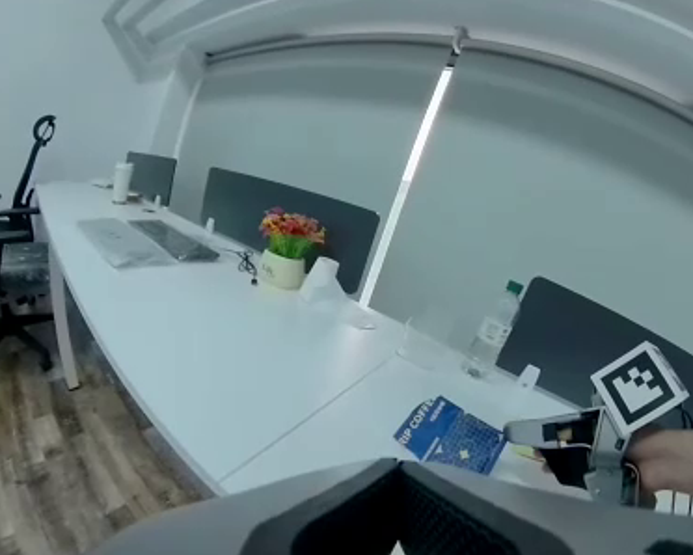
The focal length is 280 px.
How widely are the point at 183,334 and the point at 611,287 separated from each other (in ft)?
3.553

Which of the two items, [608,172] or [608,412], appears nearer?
[608,412]

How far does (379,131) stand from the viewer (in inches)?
42.27

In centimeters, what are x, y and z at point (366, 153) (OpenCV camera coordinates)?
(6.8, -49.6, 110.6)

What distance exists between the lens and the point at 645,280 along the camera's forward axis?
0.578 meters

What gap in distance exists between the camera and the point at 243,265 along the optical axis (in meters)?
0.816

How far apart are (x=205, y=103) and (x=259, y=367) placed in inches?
81.64

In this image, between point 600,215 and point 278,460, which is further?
point 600,215

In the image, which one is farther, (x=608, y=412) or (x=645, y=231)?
(x=645, y=231)

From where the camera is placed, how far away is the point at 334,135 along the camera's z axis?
118.7 centimetres

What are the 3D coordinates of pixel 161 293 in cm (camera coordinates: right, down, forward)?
(-35.5, 2.1, 50.8)

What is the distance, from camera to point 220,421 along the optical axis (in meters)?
0.265

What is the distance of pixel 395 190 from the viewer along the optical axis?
1.039 m

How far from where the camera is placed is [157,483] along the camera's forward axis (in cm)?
74.4

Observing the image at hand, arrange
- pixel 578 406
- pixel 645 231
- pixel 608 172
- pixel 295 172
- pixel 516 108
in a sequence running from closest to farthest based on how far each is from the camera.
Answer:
pixel 578 406 → pixel 645 231 → pixel 608 172 → pixel 516 108 → pixel 295 172

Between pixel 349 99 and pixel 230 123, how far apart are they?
0.825m

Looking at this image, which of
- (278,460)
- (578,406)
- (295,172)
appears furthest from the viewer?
(295,172)

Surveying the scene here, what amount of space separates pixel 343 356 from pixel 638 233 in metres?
0.938

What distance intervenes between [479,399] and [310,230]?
566 millimetres

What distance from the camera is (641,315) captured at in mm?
580

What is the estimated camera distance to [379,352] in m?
0.525

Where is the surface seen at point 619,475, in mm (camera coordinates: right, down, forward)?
(241, 172, 140)

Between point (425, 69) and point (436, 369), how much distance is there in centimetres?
110.2
